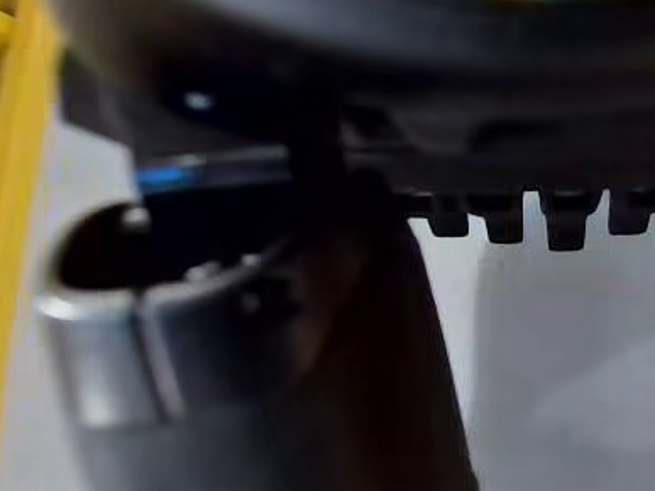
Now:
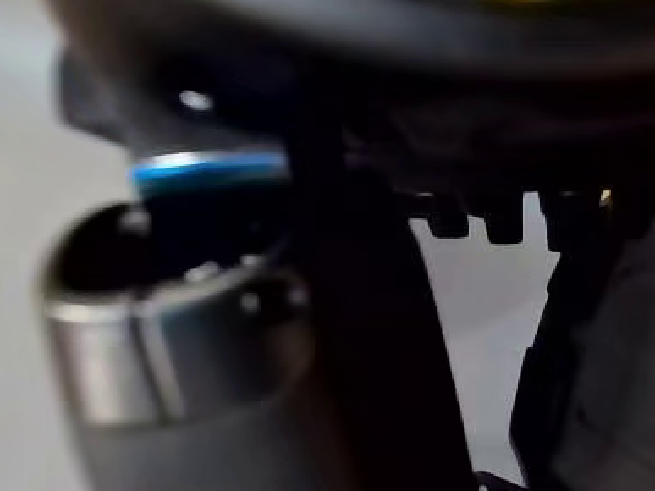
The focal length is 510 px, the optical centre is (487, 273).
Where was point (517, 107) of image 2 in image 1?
on the gripper
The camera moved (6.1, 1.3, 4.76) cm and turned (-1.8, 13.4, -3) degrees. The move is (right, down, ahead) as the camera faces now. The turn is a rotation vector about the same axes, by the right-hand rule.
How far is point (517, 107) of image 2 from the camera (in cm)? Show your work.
In image 1: it moves with the camera, so can't triangulate
Estimated depth ~ 4.8 cm
